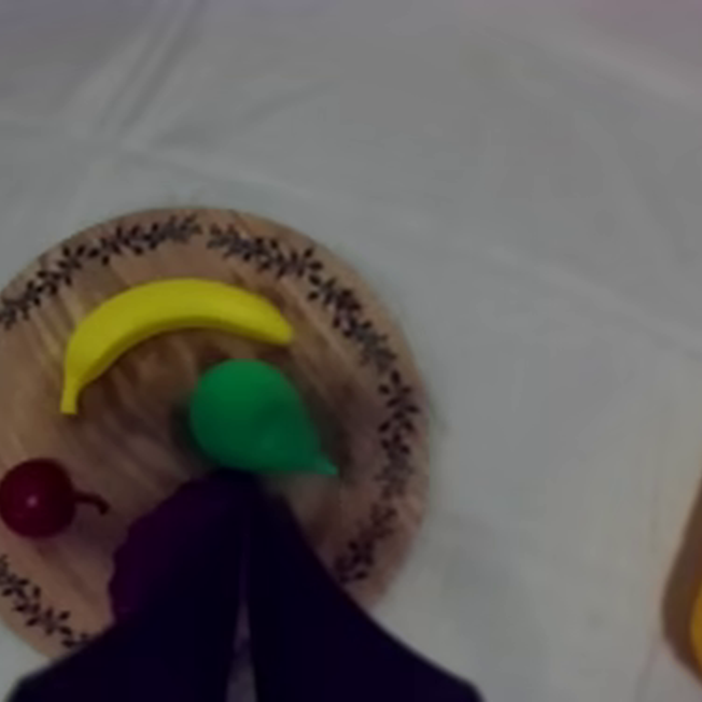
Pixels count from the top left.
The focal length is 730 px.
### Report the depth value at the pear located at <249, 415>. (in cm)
about 37.8 centimeters

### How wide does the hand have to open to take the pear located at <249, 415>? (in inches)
about 2.6 inches

